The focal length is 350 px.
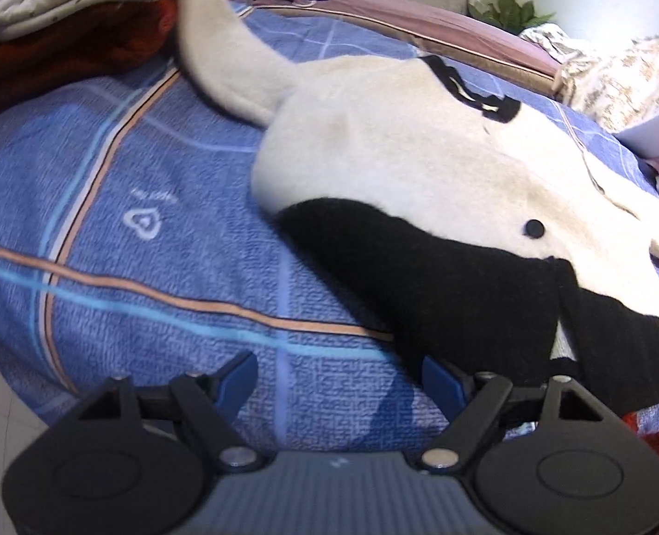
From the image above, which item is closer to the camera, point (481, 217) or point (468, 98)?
point (481, 217)

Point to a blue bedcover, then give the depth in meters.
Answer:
(160, 273), 0.176 meters

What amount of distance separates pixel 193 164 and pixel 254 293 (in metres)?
0.122

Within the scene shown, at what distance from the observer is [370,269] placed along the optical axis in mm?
174

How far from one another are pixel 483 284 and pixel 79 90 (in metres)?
0.332

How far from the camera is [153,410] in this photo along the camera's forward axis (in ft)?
0.268

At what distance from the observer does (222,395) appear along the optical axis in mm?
104

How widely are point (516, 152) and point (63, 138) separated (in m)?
0.434

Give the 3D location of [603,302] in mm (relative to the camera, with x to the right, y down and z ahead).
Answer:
(219, 27, 208)

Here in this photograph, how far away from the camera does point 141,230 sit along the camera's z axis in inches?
7.32

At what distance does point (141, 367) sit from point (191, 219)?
97 millimetres

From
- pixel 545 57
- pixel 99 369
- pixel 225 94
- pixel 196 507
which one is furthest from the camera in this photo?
pixel 545 57

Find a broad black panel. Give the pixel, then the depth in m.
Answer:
(428, 273), 0.172 m

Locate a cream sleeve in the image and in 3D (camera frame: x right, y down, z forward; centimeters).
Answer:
(229, 55), at (-9.8, -20.5, 27.4)

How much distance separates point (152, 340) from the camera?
0.513 feet

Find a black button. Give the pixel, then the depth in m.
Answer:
(533, 227), 0.244 m

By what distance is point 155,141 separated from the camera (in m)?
0.227

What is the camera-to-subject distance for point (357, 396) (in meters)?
0.163

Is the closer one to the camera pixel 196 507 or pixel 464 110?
pixel 196 507

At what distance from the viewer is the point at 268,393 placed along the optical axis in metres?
0.157

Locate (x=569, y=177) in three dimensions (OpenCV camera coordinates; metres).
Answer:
(0.300, -0.116, 0.340)
